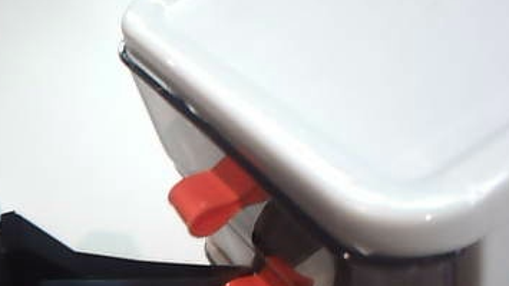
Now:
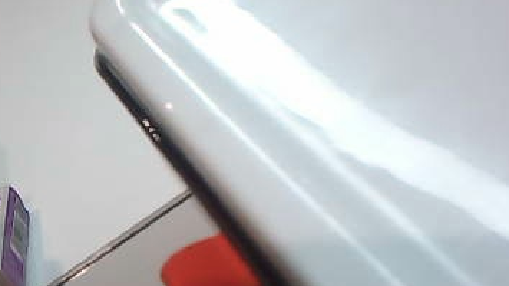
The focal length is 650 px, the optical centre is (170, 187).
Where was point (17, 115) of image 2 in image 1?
out of view
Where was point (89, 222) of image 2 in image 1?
[61, 201]
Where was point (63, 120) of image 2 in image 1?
[33, 119]
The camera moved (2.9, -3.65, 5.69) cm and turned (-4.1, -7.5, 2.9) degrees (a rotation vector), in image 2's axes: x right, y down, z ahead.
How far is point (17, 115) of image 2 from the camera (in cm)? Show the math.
Same point in image 1: out of view, so can't triangulate
Depth ~ 45.4 cm
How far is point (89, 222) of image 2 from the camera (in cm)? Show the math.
Same point in image 1: (61, 201)
Lens distortion: small
Corrected for the turn = (61, 201) rotated by (4.1, 7.5, -2.9) degrees = (147, 158)
Parallax in y = 158 - 222 = -64 px
Pixels from centre = 158 - 187 = -29 px
Depth = (focal length * move down - pixels from centre * move ahead) / parallax = (650 * (-3.65) - (-29) * 5.69) / (-64) = (-2372.5 - (-165.01)) / (-64) = -2207.49 / (-64) = 34.5 cm
